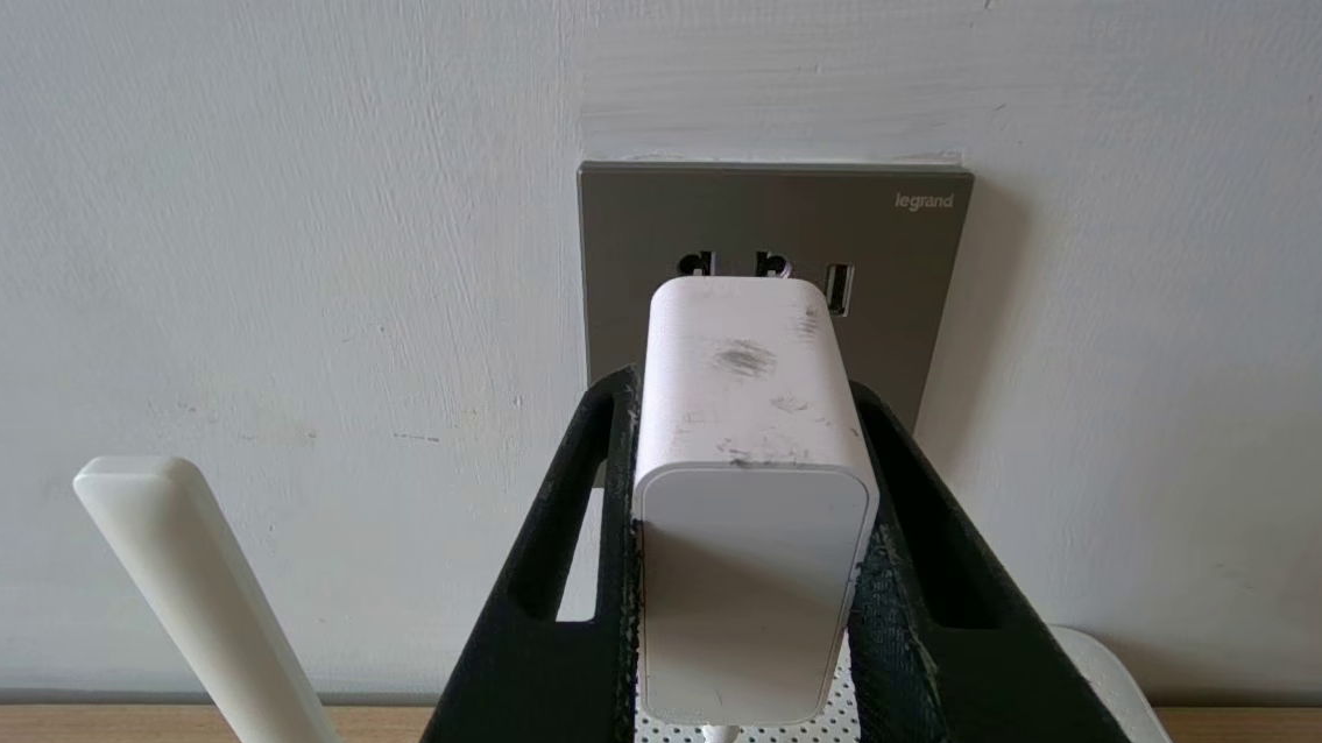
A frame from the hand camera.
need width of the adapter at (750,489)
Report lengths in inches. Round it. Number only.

1

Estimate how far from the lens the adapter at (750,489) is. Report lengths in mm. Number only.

90

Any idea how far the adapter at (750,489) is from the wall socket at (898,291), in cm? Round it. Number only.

10

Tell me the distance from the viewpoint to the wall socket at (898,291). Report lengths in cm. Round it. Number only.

18

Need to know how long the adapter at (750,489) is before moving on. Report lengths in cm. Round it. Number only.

7

